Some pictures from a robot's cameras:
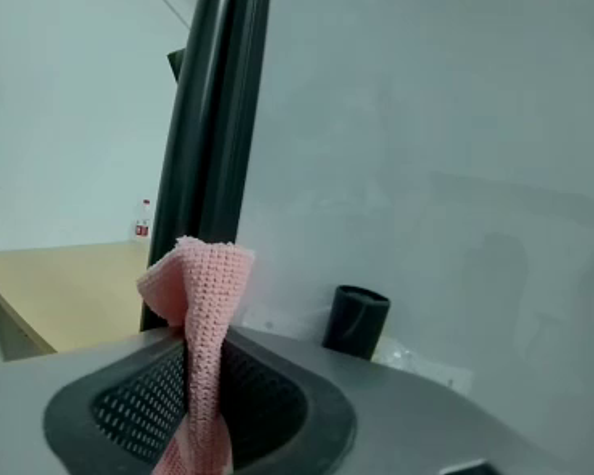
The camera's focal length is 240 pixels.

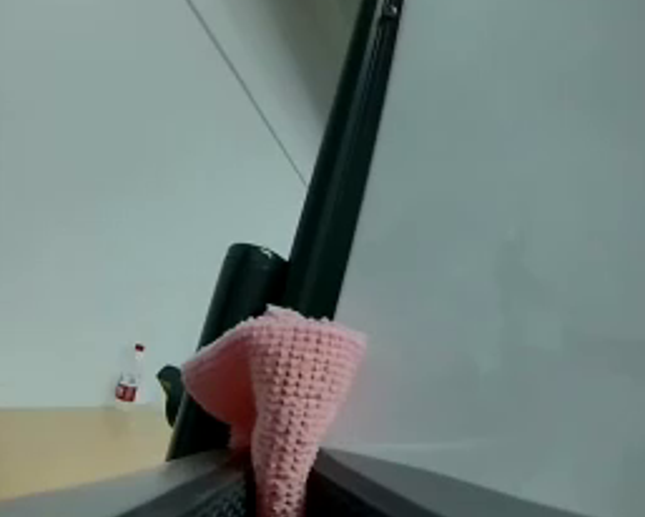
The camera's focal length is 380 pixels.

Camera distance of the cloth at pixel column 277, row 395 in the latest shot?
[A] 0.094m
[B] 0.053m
[A] 0.094m
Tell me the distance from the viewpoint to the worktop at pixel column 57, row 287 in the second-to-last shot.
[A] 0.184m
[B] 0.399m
[B] 0.399m
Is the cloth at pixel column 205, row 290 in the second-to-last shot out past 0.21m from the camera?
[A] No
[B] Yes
[A] No
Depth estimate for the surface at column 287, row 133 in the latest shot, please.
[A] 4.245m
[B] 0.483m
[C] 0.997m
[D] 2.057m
[D] 2.057m
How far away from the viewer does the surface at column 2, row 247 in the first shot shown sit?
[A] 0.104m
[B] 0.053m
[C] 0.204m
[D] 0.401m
[D] 0.401m
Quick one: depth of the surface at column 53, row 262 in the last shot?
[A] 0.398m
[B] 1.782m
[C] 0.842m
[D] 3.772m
[C] 0.842m
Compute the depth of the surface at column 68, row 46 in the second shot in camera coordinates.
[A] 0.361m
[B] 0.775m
[B] 0.775m
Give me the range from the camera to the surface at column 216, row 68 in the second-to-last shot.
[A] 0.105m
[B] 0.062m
[A] 0.105m
